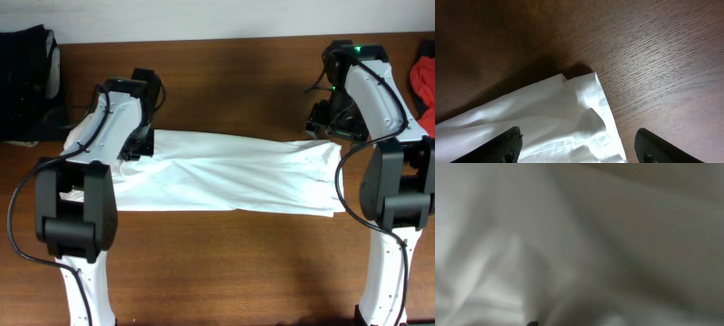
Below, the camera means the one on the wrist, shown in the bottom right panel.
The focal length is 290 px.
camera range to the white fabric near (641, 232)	11.6 cm
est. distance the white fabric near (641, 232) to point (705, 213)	2.4 cm
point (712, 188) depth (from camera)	10.7 cm
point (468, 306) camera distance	14.9 cm
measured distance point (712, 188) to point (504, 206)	8.1 cm
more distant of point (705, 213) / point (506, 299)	Point (506, 299)
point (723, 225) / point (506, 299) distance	10.0 cm
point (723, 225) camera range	11.2 cm
